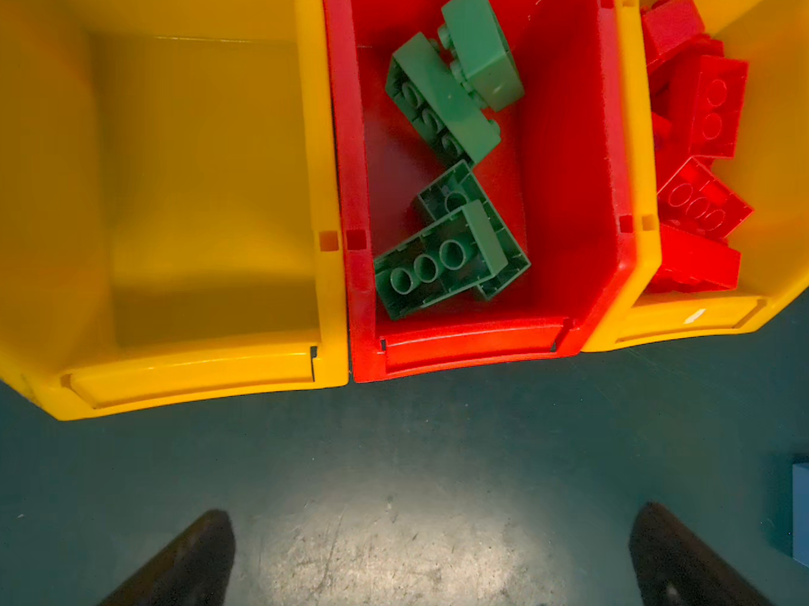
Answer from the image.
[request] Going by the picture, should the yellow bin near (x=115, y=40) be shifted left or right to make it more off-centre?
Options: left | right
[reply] left
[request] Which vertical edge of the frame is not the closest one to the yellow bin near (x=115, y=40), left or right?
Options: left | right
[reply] right
